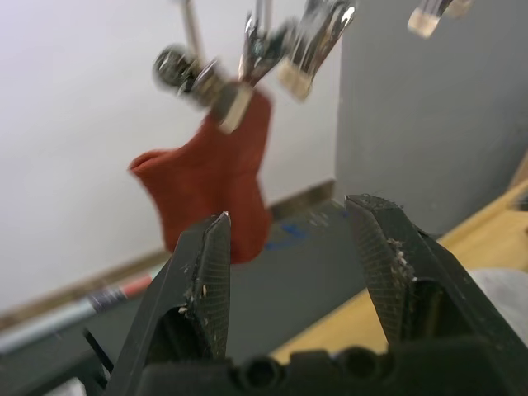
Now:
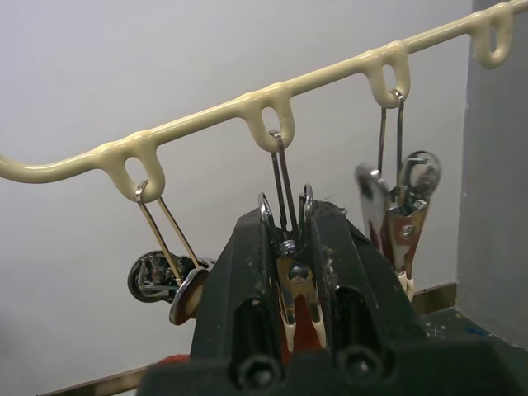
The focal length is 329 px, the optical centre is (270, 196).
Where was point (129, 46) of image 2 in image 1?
out of view
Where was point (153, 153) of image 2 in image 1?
out of view
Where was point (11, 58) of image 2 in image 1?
out of view
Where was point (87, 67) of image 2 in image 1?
out of view
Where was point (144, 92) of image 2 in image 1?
out of view
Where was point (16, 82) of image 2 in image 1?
out of view
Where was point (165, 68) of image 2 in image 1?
out of view
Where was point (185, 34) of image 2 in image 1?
out of view
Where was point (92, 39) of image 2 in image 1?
out of view
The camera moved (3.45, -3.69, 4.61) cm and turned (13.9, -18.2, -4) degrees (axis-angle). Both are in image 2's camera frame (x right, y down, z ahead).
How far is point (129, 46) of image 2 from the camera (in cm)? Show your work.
In image 1: out of view, so can't triangulate
Depth ≈ 62.2 cm
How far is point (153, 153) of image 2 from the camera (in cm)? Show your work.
In image 1: out of view, so can't triangulate
Depth ≈ 11.1 cm
